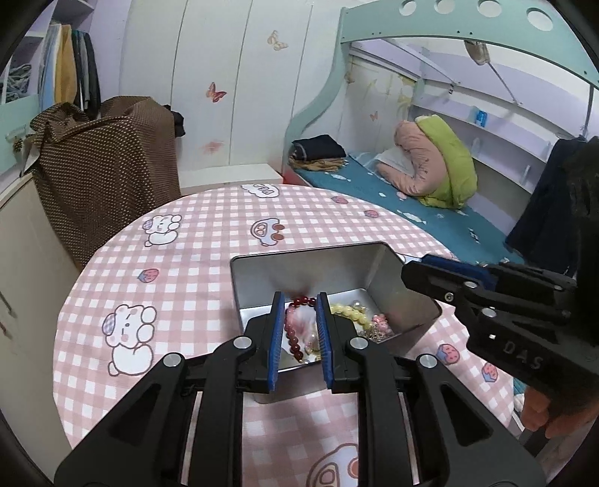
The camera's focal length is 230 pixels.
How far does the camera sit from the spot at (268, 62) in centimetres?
110.3 centimeters

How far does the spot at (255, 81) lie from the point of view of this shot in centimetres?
115.5 centimeters

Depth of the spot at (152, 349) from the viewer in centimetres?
15.3 centimeters

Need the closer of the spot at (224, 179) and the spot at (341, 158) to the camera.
the spot at (224, 179)

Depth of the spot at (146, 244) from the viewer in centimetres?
25.9 centimeters

